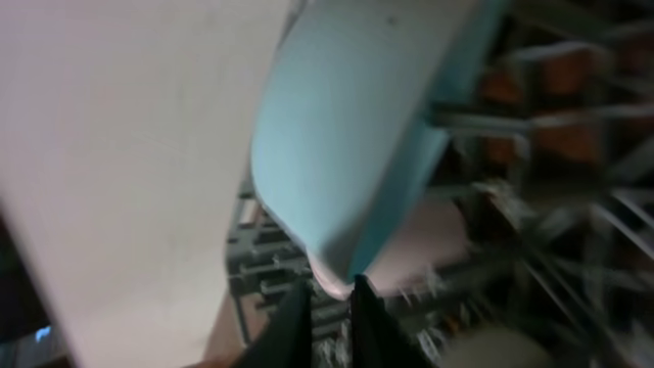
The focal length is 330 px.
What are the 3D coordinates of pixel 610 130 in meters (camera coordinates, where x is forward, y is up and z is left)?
(0.157, 0.025, -0.137)

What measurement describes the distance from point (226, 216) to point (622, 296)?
58.6 cm

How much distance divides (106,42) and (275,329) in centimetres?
38.7

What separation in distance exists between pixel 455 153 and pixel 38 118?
1.453 ft

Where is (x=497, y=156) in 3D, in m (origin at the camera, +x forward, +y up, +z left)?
(0.212, 0.016, -0.111)

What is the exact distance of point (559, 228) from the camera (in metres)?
0.18

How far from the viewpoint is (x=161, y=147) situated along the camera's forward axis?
0.46m

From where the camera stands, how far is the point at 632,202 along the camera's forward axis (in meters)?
0.15

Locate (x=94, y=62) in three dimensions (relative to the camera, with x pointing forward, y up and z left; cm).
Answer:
(34.9, 12.7, 24.4)

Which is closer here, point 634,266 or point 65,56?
point 634,266

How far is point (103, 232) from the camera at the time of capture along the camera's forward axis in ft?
1.82

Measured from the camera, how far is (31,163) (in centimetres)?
41.2

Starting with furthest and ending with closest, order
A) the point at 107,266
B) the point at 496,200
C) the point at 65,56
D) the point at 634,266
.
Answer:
the point at 107,266, the point at 65,56, the point at 496,200, the point at 634,266

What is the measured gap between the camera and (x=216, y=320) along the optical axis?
3.362 ft

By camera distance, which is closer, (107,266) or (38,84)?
(38,84)

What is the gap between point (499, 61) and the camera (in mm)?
199

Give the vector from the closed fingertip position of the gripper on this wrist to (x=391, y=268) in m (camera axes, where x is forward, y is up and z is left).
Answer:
(0.093, -0.014, -0.039)

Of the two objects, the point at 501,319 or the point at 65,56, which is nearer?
the point at 501,319

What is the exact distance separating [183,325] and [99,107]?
0.79 m

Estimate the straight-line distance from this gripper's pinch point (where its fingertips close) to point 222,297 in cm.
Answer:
91.5

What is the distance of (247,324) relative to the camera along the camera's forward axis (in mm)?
419

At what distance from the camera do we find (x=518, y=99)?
0.633 ft

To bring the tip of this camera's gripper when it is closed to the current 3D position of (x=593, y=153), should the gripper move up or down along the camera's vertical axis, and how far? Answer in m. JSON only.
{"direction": "up", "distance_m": 0.049}

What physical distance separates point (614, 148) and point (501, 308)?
0.356 ft

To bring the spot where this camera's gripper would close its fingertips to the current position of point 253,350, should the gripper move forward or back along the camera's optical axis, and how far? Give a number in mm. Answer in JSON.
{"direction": "back", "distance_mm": 36}

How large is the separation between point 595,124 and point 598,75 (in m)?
0.02

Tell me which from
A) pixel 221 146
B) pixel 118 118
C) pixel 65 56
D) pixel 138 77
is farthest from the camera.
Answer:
pixel 221 146
